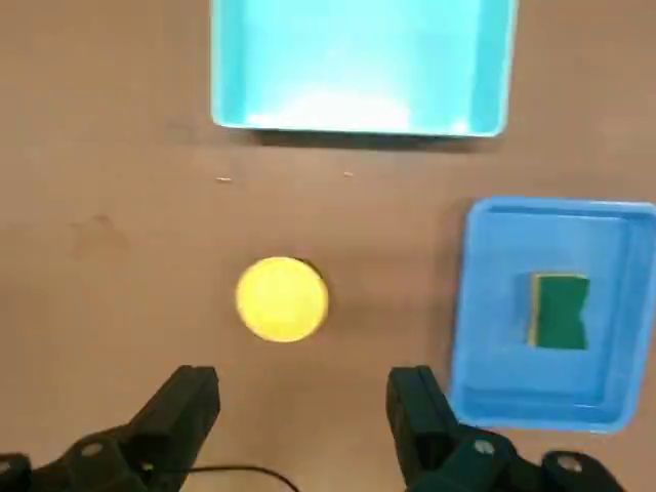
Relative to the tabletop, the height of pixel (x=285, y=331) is 1.5 inches.
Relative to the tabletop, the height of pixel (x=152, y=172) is 0.0 inches.
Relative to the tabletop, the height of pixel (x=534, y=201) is 0.9 inches.
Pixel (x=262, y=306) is 1.1 inches above the tabletop.
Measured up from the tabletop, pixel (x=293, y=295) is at 1.1 inches.
